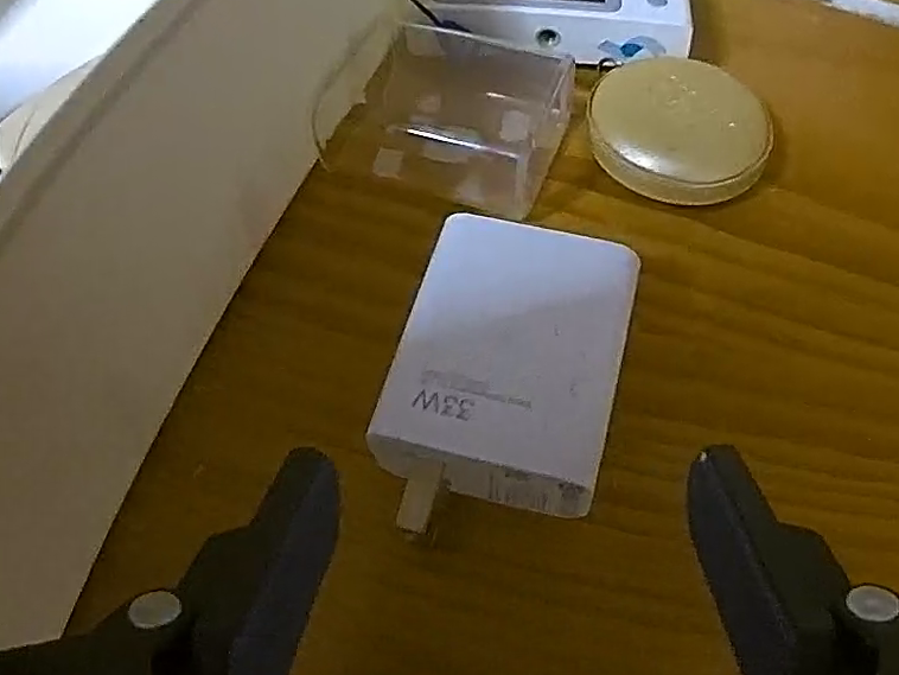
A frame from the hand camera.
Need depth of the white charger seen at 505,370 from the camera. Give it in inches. That's 6.0 in.
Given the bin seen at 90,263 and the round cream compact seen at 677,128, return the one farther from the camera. Looks like the round cream compact.
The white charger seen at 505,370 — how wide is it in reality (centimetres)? Around 4.7 cm, I'd say.
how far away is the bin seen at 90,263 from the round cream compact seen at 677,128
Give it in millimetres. Estimated: 154 mm.
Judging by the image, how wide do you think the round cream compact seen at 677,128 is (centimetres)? I'd estimate 5.5 cm.
